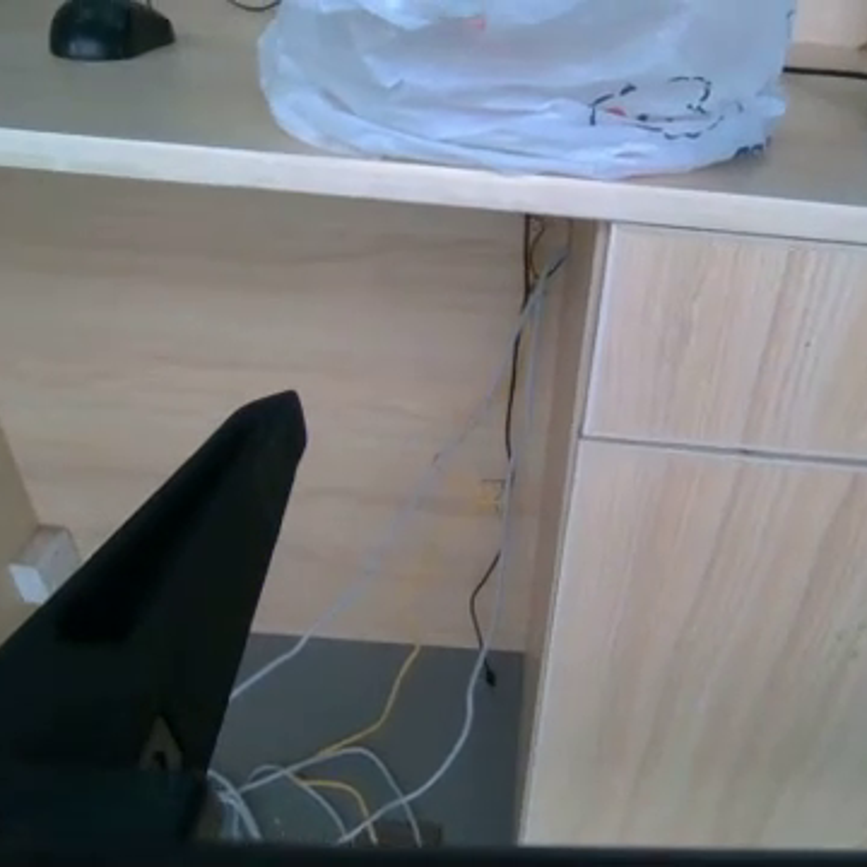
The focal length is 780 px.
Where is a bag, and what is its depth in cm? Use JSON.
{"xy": [593, 87], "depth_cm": 32.6}
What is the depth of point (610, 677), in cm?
54.8
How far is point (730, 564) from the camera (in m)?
0.484
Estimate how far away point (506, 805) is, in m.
1.060
